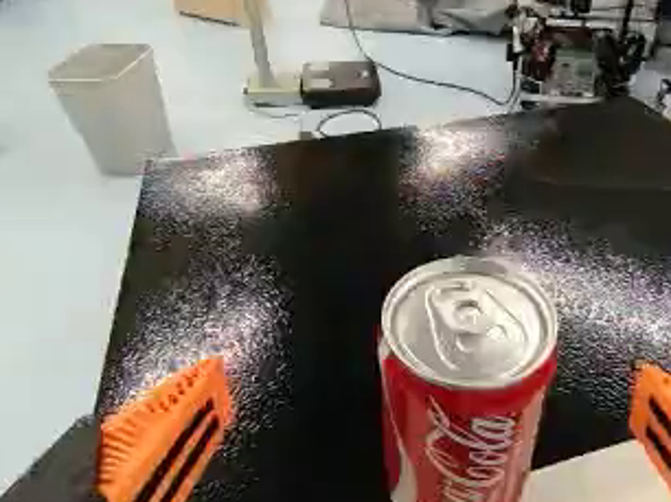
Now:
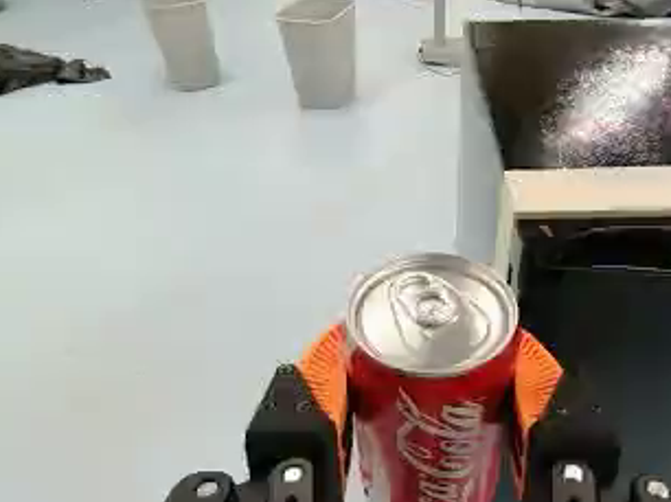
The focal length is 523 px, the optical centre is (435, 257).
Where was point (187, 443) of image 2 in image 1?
out of view
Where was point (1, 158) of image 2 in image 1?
out of view
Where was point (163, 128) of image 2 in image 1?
out of view
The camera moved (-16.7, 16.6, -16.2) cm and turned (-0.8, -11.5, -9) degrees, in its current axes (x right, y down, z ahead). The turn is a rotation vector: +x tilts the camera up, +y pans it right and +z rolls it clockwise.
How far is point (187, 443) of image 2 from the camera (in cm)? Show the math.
Same point in image 1: out of view, so can't triangulate
Depth ≈ 103.6 cm
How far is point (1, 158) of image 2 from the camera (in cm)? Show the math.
Same point in image 1: out of view, so can't triangulate
Depth ≈ 188.7 cm
